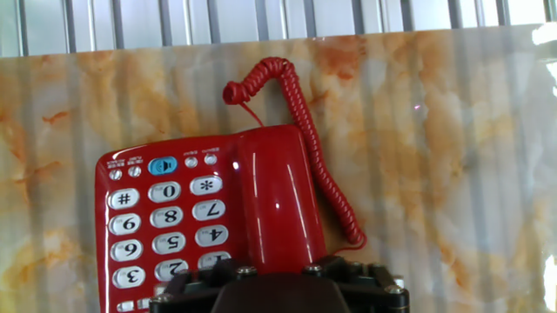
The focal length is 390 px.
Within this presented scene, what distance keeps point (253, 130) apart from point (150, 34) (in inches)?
4.74

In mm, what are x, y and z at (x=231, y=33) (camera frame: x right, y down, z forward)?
(-41, -106, 324)

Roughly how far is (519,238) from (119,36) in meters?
0.36

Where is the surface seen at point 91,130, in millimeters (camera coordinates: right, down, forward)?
(-154, -25, 320)

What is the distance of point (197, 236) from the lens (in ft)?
0.90

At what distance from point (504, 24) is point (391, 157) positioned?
0.14 m

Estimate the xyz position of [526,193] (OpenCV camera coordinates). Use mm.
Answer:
(199, 25, 320)

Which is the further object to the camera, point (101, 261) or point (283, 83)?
point (283, 83)

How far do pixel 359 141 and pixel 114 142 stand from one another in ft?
0.66

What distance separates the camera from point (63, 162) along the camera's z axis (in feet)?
1.05

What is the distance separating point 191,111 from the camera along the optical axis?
32.1cm

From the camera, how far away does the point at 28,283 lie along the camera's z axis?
0.32 metres

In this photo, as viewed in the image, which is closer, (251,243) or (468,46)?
(251,243)

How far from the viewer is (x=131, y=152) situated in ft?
0.96

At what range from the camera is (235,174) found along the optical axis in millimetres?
289

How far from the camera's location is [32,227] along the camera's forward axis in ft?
1.04

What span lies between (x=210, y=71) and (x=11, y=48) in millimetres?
165

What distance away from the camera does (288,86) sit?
12.18 inches

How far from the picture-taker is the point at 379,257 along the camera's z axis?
31.8 centimetres

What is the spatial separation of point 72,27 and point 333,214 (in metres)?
0.26

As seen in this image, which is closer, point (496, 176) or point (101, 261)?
point (101, 261)
